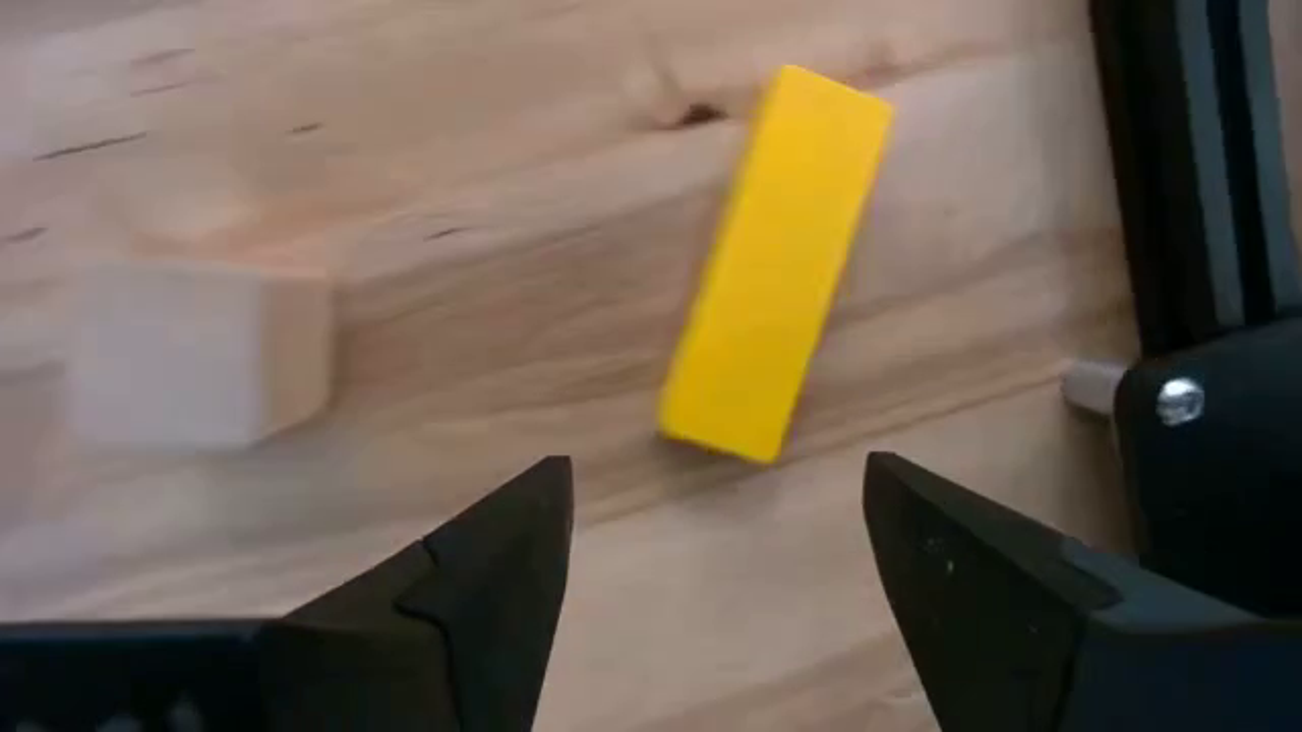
> Would choosing the yellow bar be an error if the request was for whichever of the yellow bar and the plain wooden cube near <194, 354> is further right in the image?
no
> If the plain wooden cube near <194, 354> and the yellow bar traded places, would the plain wooden cube near <194, 354> then be on the left or right of the yellow bar in the photo?
right
